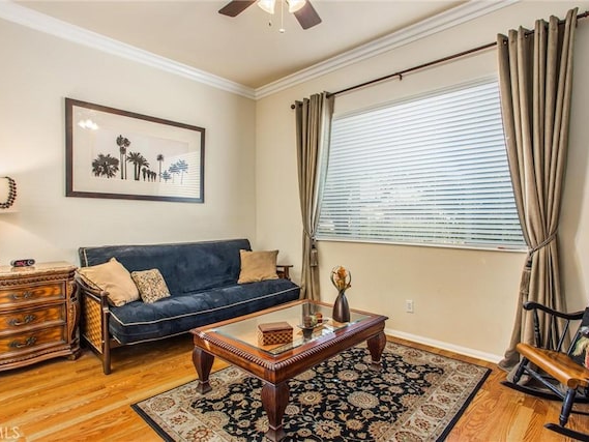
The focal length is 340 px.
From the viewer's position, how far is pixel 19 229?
286 cm

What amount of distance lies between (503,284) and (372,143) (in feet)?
5.86

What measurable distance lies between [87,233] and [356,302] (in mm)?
2780

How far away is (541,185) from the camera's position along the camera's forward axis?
2.40 m

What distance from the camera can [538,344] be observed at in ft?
7.66

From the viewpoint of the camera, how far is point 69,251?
123 inches

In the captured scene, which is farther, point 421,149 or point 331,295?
point 331,295

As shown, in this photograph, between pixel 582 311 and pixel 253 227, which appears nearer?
pixel 582 311

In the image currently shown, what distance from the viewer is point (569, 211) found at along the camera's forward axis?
2.40 metres

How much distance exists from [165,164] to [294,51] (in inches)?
73.2

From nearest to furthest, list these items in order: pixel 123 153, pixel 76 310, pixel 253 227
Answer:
pixel 76 310 → pixel 123 153 → pixel 253 227

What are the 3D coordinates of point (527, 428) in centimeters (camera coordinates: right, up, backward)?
(129, -115, -188)

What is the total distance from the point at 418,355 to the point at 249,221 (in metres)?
2.72

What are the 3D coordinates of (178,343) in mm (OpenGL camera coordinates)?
(-1094, -1153, -3201)

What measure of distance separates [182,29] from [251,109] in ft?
5.38

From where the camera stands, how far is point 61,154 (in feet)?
10.1

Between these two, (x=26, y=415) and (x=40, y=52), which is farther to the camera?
(x=40, y=52)

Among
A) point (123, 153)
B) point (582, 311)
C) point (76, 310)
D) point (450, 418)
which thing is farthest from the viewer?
point (123, 153)

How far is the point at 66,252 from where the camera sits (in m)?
3.11

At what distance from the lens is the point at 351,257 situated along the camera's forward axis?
3.68 m

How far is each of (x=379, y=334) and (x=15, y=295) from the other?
2717 mm

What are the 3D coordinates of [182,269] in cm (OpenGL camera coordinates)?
(-118, -51, -357)

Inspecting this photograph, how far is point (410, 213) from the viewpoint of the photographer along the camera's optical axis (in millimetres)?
3266
